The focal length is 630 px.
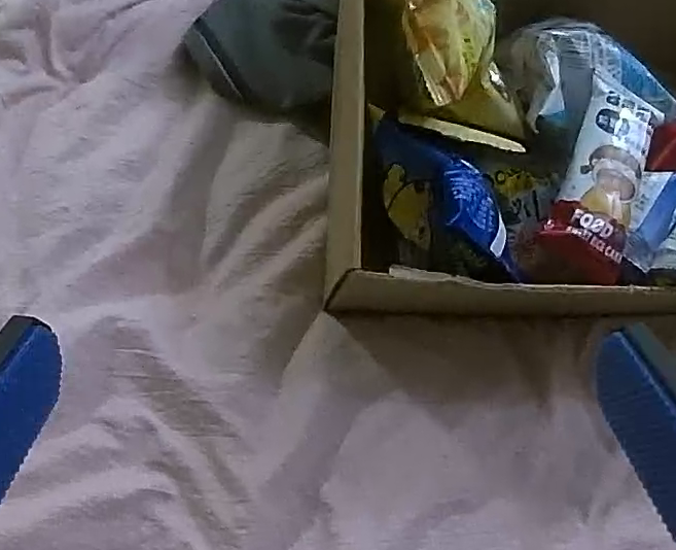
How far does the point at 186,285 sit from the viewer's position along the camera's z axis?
31.6 cm

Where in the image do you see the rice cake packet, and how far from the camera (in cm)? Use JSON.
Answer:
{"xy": [591, 205], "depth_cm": 25.7}

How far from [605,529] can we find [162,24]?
414 millimetres

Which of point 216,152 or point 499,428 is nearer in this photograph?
point 499,428

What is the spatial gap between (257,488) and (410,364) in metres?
0.09

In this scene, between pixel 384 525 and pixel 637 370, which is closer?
pixel 637 370

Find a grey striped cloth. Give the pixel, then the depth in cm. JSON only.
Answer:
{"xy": [277, 20], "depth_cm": 37.7}

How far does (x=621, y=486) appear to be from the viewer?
0.28 metres

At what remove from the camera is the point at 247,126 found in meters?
0.37

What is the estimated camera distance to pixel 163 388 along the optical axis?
0.27 meters

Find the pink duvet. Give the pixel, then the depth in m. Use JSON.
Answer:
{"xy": [169, 205], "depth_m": 0.334}

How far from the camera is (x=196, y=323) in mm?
297

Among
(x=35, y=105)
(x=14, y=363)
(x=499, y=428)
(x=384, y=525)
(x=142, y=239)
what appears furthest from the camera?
(x=35, y=105)

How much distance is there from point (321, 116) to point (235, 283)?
0.419ft

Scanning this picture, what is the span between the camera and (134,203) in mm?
331

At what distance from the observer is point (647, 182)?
10.81 inches

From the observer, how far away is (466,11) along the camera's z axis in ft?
0.81

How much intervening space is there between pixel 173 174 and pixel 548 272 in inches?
8.19

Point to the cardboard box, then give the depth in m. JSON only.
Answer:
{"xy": [570, 298], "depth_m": 0.259}

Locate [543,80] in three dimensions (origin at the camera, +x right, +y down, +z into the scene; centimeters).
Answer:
(10.0, -9.0, 28.3)

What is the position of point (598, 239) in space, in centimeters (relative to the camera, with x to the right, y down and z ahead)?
(11.1, -1.2, 25.5)
